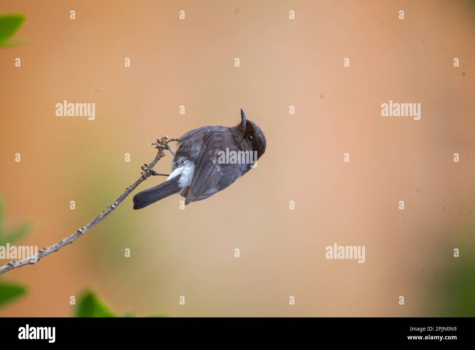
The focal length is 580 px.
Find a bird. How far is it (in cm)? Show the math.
Location: (208, 161)
Edge pixels: (133, 208), (261, 130)
Size in pixels = sqrt((261 - 133)^2 + (208 - 130)^2) = 150 px
True size: about 11.5 cm
Distance = focal length * true size / size in pixels = 580 * 11.5 / 150 = 44.5 cm
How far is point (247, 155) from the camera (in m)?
0.46
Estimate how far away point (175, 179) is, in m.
0.41
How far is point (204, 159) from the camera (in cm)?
43.2
